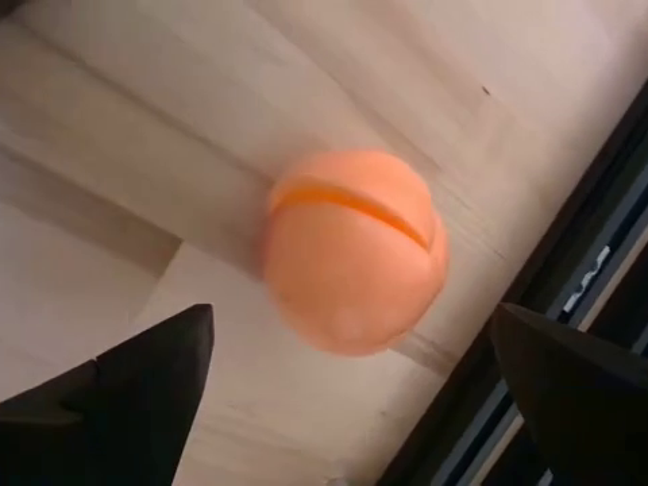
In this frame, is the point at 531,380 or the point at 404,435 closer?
the point at 531,380

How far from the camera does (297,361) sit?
5.65 inches

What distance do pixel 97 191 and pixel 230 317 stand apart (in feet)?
0.17

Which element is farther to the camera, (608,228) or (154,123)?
(608,228)

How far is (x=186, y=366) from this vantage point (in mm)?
86

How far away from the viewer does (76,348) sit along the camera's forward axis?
4.71 inches

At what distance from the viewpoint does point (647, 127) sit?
6.27 inches

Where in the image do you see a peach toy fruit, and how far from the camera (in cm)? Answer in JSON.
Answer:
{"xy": [354, 250], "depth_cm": 9.5}

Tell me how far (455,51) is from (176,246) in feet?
0.34

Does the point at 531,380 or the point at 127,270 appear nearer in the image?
the point at 531,380

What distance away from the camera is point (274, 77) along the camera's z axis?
0.399ft

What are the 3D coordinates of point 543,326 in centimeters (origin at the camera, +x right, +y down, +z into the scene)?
(4.6, 1.8, 9.2)

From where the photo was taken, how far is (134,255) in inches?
4.71

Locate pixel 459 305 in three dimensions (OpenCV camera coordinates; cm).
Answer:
(5.0, 2.3, 16.1)

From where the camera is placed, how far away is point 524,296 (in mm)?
165

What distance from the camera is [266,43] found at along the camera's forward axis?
11.9 centimetres

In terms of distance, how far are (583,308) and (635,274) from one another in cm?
4.8
